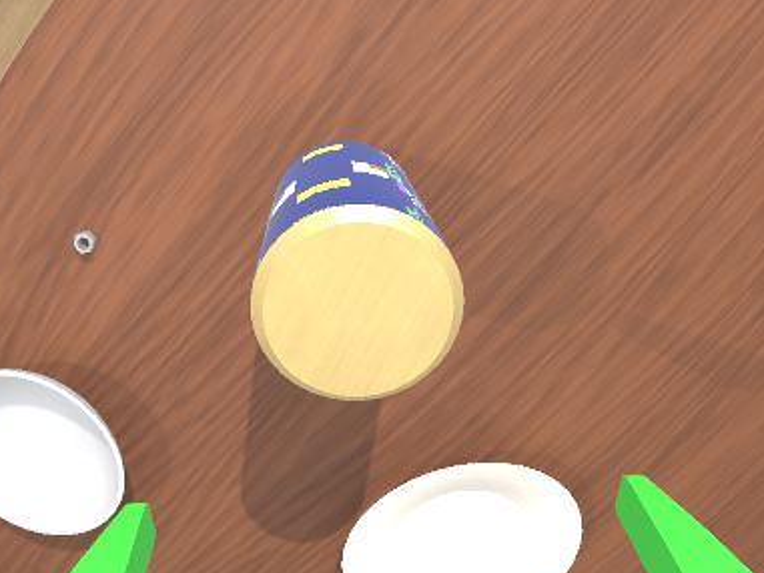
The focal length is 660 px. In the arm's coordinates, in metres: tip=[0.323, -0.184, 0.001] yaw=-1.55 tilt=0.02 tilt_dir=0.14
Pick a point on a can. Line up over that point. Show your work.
Can: at (353, 277)
Going straight down, the gripper lands at: (362, 309)
Error right in the picture ≈ -0.002 m
Error up in the picture ≈ 0.010 m
Picture right, in the arm's axes = (cos(yaw), sin(yaw)) = (cos(-1.55), sin(-1.55)) = (0.021, -1.000)
Picture up, in the arm's axes = (-sin(yaw), cos(yaw)) = (1.000, 0.021)
Move = error right × picture right + error up × picture up = -0.002 × (0.021, -1.000) + 0.010 × (1.000, 0.021) = (0.010, 0.002) m
Target = tip + move = (0.323, -0.184) + (0.010, 0.002) = (0.333, -0.182) m
Length of the move = √(0.010² + 0.002²) = 0.010 m
Lined up to begin with (within 0.02 m)? 0.010 < 0.02, so yes
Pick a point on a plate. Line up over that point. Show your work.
Plate: at (462, 547)
Going straight down, the gripper lands at: (362, 309)
Error right in the picture ≈ 0.068 m
Error up in the picture ≈ -0.222 m
Picture right, in the arm's axes = (cos(yaw), sin(yaw)) = (cos(-1.55), sin(-1.55)) = (0.021, -1.000)
Picture up, in the arm's axes = (-sin(yaw), cos(yaw)) = (1.000, 0.021)
Move = error right × picture right + error up × picture up = 0.068 × (0.021, -1.000) + (-0.222) × (1.000, 0.021) = (-0.221, -0.073) m
Target = tip + move = (0.323, -0.184) + (-0.221, -0.073) = (0.102, -0.257) m
Length of the move = √((-0.221)² + (-0.073)²) = 0.233 m
Lined up to begin with (within 0.02 m)? 0.233 ≥ 0.02, so no
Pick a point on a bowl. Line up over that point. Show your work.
Bowl: at (33, 451)
Going straight down, the gripper lands at: (362, 309)
Error right in the picture ≈ -0.190 m
Error up in the picture ≈ -0.140 m
Picture right, in the arm's axes = (cos(yaw), sin(yaw)) = (cos(-1.55), sin(-1.55)) = (0.021, -1.000)
Picture up, in the arm's axes = (-sin(yaw), cos(yaw)) = (1.000, 0.021)
Move = error right × picture right + error up × picture up = -0.190 × (0.021, -1.000) + (-0.140) × (1.000, 0.021) = (-0.144, 0.187) m
Target = tip + move = (0.323, -0.184) + (-0.144, 0.187) = (0.179, 0.003) m
Length of the move = √((-0.144)² + 0.187²) = 0.236 m
Lined up to begin with (within 0.02 m)? 0.236 ≥ 0.02, so no
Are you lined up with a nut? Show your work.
Nut: at (81, 247)
Going straight down, the gripper lands at: (362, 309)
Error right in the picture ≈ -0.132 m
Error up in the picture ≈ -0.014 m (measured parallel to the ground, though from here the point appears above the landing spot)
Picture right, in the arm's axes = (cos(yaw), sin(yaw)) = (cos(-1.55), sin(-1.55)) = (0.021, -1.000)
Picture up, in the arm's axes = (-sin(yaw), cos(yaw)) = (1.000, 0.021)
Move = error right × picture right + error up × picture up = -0.132 × (0.021, -1.000) + (-0.014) × (1.000, 0.021) = (-0.017, 0.132) m
Target = tip + move = (0.323, -0.184) + (-0.017, 0.132) = (0.306, -0.052) m
Length of the move = √((-0.017)² + 0.132²) = 0.133 m
Lined up (within 0.02 m)? 0.133 ≥ 0.02, so no
